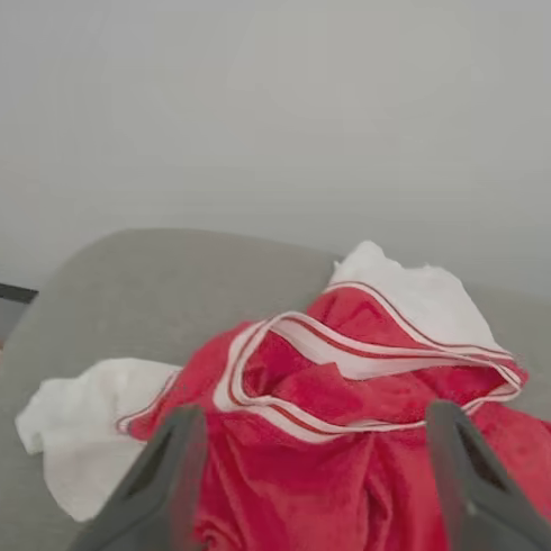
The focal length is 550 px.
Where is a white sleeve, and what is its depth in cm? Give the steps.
Pixel: (74, 415)
Edges: (46, 481), (130, 359)
Apparent size = sqrt((130 - 46)^2 + (481 - 359)^2) = 148 px
Actual size ≈ 8.2 cm
Depth = focal length * actual size / apparent size = 550 * 8.2 / 148 = 30.5 cm
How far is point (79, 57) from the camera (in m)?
0.482
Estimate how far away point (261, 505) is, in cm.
24.9
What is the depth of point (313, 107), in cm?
49.2
